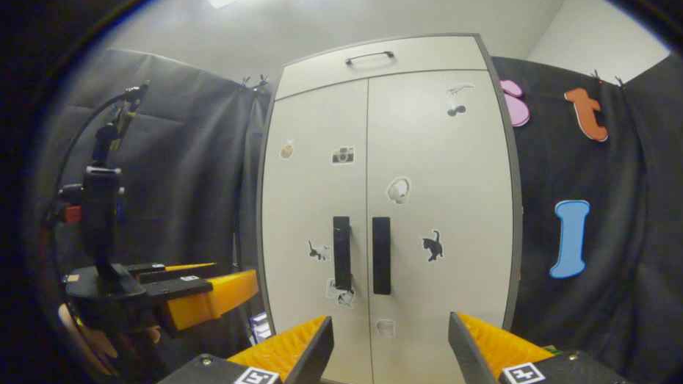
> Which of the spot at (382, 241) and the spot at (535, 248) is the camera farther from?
The spot at (535, 248)
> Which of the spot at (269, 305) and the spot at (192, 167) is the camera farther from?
The spot at (192, 167)
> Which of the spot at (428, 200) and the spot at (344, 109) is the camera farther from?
The spot at (344, 109)
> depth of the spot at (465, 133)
37.6cm
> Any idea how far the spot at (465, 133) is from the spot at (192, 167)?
87.3cm
